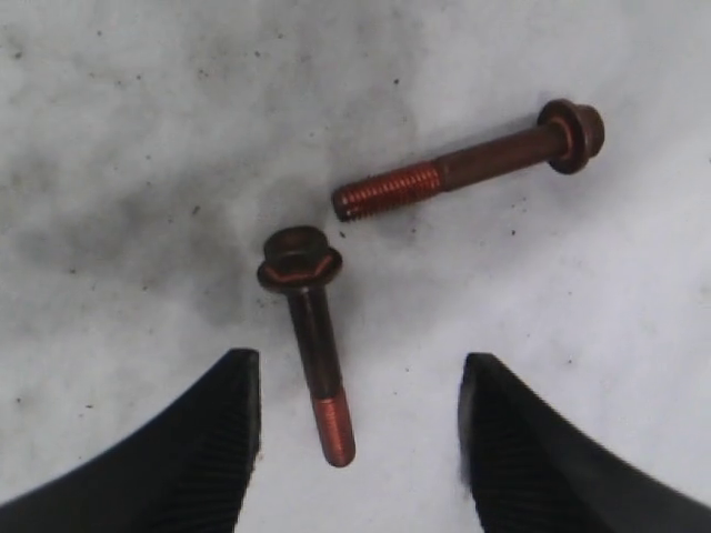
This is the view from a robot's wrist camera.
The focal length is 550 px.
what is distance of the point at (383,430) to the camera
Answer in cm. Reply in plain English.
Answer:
The estimated depth of the point at (383,430) from the camera is 16.7cm.
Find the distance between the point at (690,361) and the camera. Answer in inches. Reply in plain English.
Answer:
Relative to the camera, the point at (690,361) sits at a depth of 8.4in.
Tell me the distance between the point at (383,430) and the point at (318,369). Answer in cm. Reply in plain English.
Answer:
The point at (383,430) and the point at (318,369) are 4.0cm apart.
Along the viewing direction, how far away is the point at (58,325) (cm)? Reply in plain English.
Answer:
The z-distance from the camera to the point at (58,325) is 12.1cm.
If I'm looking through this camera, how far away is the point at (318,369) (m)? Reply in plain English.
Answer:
From where the picture was taken, the point at (318,369) is about 0.141m away.
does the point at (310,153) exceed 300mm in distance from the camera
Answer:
Nope
